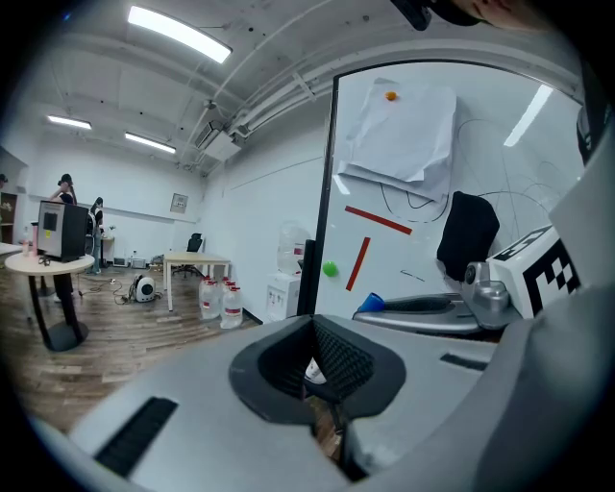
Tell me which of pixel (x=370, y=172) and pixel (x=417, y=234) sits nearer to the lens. pixel (x=417, y=234)
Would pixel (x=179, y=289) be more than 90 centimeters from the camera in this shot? yes
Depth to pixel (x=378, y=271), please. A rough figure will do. about 24 centimeters
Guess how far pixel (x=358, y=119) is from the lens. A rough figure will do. about 27 centimeters
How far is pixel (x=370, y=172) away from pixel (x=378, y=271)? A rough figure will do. about 19 centimeters
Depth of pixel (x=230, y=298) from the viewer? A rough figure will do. about 164 centimeters
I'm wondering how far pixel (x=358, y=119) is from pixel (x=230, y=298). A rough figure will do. about 202 centimeters
